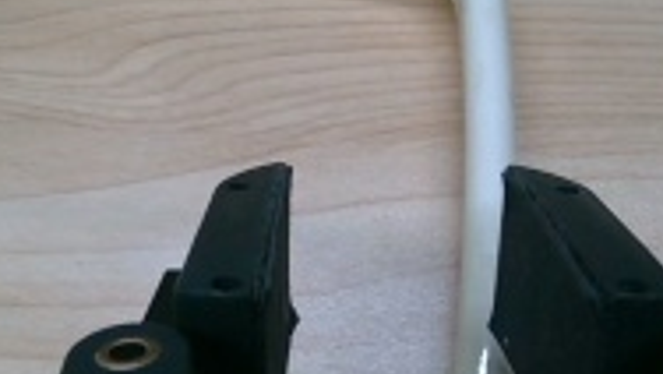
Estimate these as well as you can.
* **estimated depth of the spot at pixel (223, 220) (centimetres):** 9
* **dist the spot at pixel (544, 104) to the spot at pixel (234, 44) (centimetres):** 7
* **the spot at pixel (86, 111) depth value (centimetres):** 17
